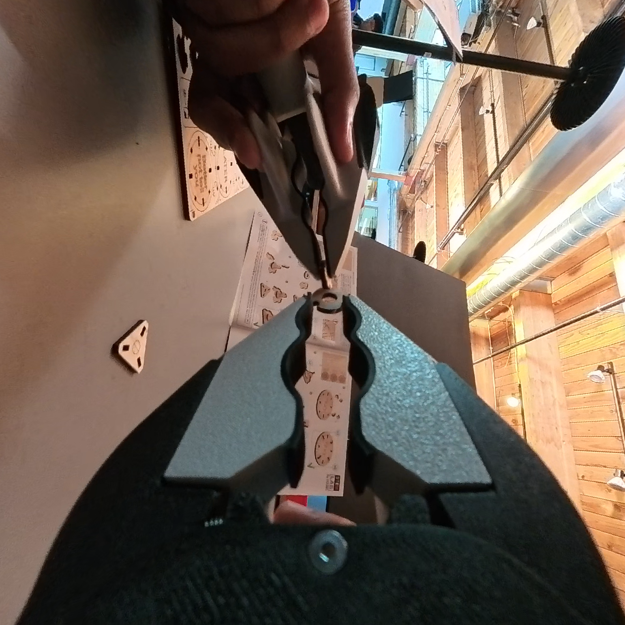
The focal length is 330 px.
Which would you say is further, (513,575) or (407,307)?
(407,307)

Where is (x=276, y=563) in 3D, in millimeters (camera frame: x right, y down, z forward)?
(-5, 37, 47)

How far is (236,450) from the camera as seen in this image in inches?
2.71

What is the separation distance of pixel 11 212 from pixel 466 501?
147 millimetres

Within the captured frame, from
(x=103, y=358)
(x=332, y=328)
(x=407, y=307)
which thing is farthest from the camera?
(x=407, y=307)

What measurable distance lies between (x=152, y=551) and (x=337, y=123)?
17.9cm

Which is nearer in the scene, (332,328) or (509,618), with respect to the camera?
(509,618)

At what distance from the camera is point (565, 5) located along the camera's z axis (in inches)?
157.02

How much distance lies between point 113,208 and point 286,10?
113 millimetres

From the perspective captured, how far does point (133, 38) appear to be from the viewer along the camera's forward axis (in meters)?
0.16

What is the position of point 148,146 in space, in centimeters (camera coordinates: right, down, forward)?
(-8.6, -8.7, 18.1)

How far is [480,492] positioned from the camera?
0.06m

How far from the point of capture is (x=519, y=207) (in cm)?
312.6

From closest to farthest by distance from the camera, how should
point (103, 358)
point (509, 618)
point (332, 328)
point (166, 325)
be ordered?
point (509, 618)
point (103, 358)
point (166, 325)
point (332, 328)

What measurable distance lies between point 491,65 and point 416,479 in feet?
6.40

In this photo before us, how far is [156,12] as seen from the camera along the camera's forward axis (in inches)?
6.99

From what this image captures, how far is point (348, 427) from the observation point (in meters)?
0.41

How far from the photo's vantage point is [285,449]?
0.07 m

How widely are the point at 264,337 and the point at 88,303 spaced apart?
9.2 cm

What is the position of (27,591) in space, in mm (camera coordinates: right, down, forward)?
(-108, 107, 126)

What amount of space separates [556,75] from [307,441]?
6.428ft

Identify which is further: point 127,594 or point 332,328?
point 332,328

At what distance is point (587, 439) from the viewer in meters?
2.85
